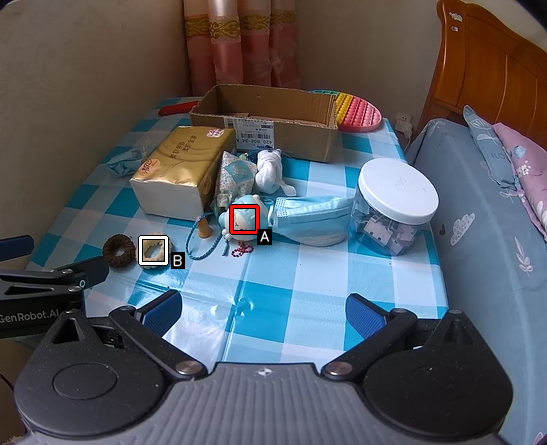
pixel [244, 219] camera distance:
259 millimeters
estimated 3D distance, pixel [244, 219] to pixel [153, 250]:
119 millimeters
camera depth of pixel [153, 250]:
282 millimeters
